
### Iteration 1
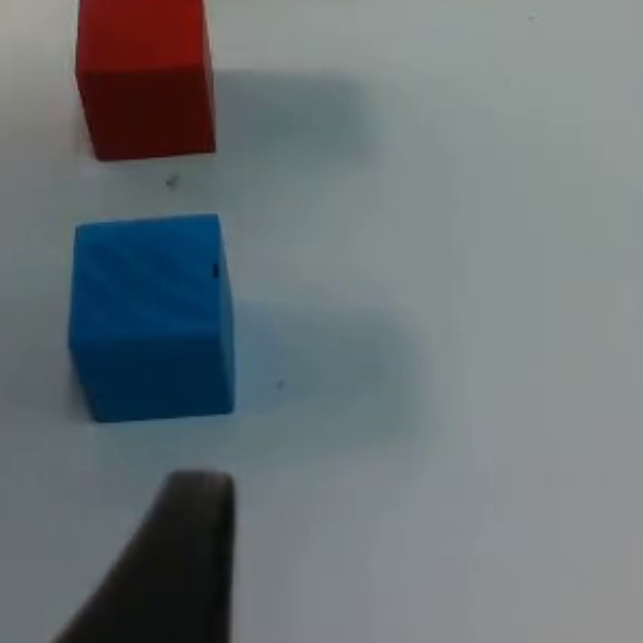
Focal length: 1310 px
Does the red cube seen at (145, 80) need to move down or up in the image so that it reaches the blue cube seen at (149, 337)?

down

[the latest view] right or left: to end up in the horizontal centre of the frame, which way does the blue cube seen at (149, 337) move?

right


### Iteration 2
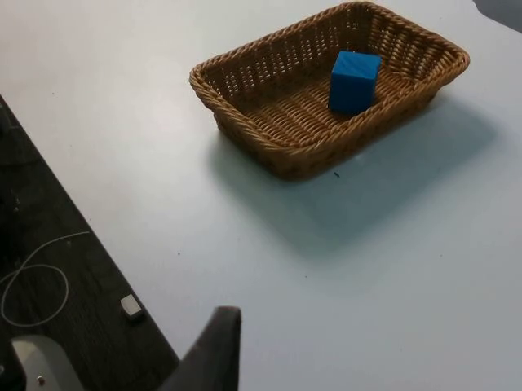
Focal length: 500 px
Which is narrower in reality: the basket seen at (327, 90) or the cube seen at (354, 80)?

cube

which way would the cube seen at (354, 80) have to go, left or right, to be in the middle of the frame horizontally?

left

